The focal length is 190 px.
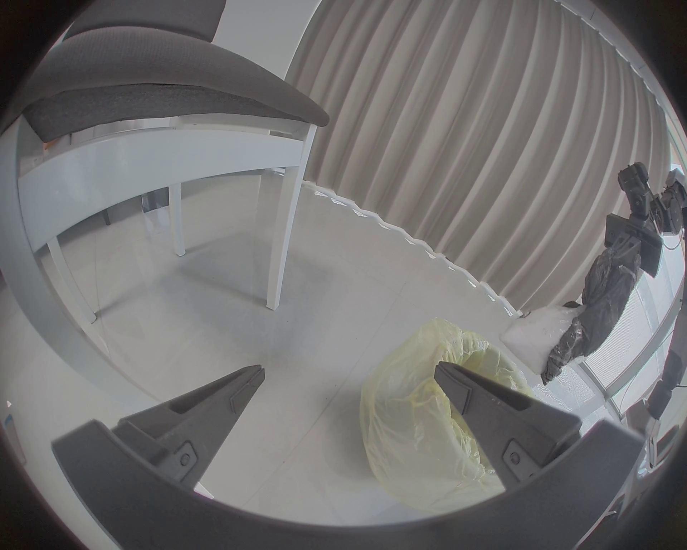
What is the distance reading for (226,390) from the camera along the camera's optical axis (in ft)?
0.198

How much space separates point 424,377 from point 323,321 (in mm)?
346

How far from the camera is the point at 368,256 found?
879mm

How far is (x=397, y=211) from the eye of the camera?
4.213 ft

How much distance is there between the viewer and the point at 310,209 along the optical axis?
1.113 m

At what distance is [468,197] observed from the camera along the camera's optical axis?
98.3cm

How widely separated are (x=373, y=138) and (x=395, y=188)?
0.432m

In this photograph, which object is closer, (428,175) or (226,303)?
(226,303)

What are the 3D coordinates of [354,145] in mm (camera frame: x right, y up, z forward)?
(78, 979, 1214)

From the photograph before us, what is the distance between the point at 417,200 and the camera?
1.218 m

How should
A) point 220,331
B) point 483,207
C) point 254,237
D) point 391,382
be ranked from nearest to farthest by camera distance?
point 391,382 → point 220,331 → point 254,237 → point 483,207

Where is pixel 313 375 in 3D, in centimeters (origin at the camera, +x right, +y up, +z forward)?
(-6.6, -21.7, 37.4)

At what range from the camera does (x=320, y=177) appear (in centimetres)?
144.9

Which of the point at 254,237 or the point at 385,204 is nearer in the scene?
the point at 254,237

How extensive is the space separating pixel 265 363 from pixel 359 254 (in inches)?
25.04

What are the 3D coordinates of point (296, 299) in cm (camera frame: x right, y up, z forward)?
(-13.7, -6.8, 52.6)

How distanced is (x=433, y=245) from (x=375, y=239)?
1.549 feet

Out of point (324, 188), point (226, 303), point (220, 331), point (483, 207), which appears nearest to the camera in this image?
point (220, 331)

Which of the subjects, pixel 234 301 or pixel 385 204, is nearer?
pixel 234 301

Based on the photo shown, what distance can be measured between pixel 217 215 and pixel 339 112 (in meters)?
1.211

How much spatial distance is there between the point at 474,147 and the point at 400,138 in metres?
0.496

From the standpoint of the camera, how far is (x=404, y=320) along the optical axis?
614 mm

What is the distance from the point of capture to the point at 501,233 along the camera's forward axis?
3.196ft
